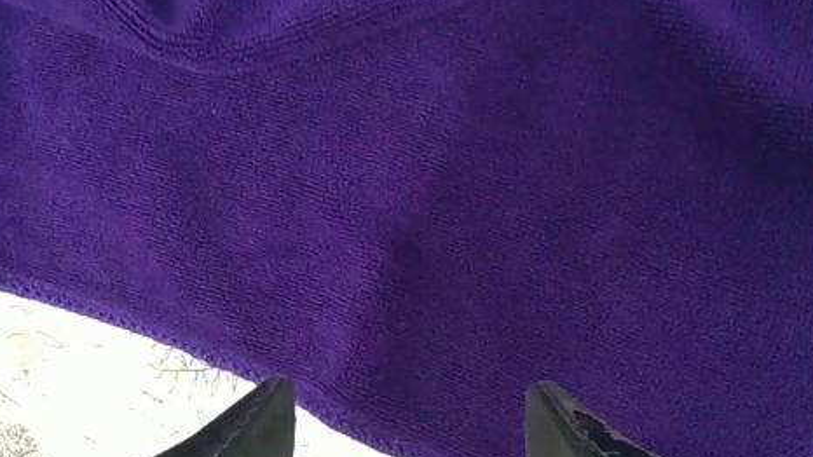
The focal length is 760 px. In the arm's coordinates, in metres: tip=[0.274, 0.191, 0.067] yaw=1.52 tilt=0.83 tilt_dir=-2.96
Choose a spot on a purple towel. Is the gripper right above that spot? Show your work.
Purple towel: pixel (433, 140)
Going straight down, the gripper lands at: (456, 360)
Gap right in the image ≈ -0.006 m
Gap up in the image ≈ 0.056 m
Image right, in the arm's axes = (cos(yaw), sin(yaw)) = (cos(1.52), sin(1.52)) = (0.051, 0.999)
Image up, in the arm's axes = (-sin(yaw), cos(yaw)) = (-0.999, 0.051)
Move = gap right × image right + gap up × image up = -0.006 × (0.051, 0.999) + 0.056 × (-0.999, 0.051) = (-0.056, -0.003) m
New position = tip + move = (0.274, 0.191) + (-0.056, -0.003) = (0.218, 0.188) m
Length of the move = √((-0.056)² + (-0.003)²) = 0.056 m
Lined up (within 0.02 m)? 0.056 ≥ 0.02, so no
